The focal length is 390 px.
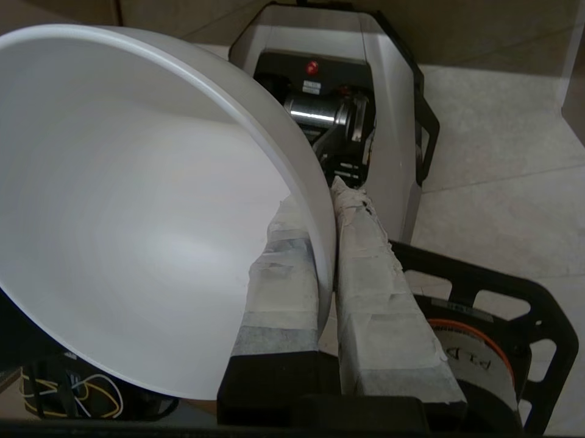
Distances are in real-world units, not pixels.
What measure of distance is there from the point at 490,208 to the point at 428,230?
189 mm

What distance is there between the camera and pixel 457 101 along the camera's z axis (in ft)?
3.392

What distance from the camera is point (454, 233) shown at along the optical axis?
1.216 metres

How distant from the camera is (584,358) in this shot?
1256 millimetres

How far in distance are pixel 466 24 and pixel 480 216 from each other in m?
0.528

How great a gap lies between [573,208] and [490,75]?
0.435m

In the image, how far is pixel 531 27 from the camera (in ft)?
2.964

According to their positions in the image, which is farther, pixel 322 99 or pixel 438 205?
pixel 438 205

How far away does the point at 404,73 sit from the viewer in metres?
0.834

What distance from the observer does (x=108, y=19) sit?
118.4cm

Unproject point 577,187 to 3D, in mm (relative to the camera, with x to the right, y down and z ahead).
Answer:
(755, -84, 1031)

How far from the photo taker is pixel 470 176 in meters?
1.116

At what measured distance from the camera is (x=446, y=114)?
105.5 centimetres

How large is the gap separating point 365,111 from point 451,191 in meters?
0.407

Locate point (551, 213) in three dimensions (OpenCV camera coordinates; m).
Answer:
(0.721, -0.016, 1.085)

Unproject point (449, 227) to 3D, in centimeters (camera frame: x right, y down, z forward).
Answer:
(48.5, 2.8, 121.4)

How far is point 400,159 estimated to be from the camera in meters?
0.903

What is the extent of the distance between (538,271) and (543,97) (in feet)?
1.704

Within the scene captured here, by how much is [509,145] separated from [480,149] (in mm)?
70

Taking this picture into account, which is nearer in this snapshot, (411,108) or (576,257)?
(411,108)

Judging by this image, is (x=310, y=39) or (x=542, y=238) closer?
(x=310, y=39)
